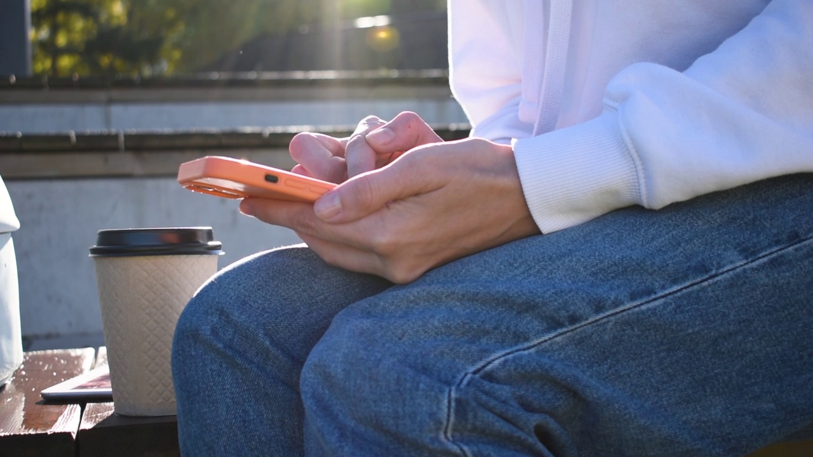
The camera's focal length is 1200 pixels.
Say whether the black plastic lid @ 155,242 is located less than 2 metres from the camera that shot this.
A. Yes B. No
A.
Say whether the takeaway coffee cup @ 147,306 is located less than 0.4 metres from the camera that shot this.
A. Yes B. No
B.
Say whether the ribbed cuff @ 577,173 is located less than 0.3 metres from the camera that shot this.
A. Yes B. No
B.
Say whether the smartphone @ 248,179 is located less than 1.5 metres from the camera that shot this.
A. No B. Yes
B.
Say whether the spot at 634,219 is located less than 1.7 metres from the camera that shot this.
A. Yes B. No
A.
